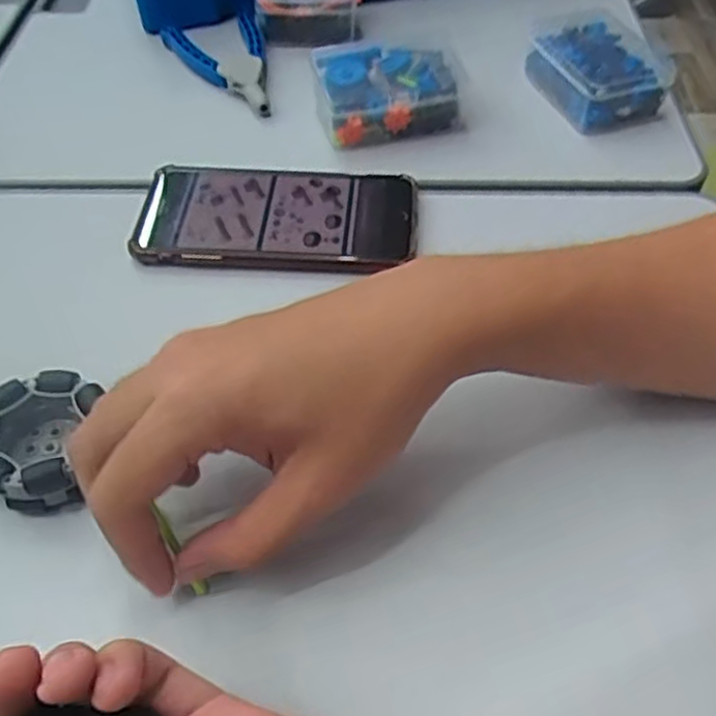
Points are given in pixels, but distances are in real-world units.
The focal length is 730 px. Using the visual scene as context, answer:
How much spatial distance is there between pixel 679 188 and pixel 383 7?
11.42 inches

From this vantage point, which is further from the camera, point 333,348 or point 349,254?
point 349,254

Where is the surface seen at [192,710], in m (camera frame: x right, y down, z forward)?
(-0.051, 0.108, 0.222)

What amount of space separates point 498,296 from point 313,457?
0.305ft

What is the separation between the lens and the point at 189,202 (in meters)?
0.442

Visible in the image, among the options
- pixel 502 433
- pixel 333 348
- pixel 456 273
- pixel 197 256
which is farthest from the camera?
pixel 197 256

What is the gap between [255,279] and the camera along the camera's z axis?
40.8 cm

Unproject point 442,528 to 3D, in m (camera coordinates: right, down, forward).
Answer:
(0.036, 0.073, 0.312)

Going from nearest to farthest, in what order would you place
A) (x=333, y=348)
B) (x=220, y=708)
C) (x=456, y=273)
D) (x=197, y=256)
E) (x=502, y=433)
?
(x=220, y=708) → (x=333, y=348) → (x=456, y=273) → (x=502, y=433) → (x=197, y=256)

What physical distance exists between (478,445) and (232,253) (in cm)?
17.4

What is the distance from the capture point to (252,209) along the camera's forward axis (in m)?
0.436

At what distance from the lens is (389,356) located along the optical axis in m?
0.261

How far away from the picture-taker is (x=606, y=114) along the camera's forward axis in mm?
485

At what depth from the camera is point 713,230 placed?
1.028ft

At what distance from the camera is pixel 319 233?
0.417 m

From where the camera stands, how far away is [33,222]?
0.438 meters

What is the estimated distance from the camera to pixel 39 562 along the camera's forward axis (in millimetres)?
304

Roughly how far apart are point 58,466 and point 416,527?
15.1 centimetres

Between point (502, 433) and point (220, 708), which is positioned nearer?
point (220, 708)

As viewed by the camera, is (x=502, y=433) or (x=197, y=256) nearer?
(x=502, y=433)

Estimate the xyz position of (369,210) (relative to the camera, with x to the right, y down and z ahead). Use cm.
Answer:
(0.7, -8.5, 42.9)

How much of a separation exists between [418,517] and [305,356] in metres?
0.100

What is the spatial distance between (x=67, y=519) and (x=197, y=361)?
0.367ft
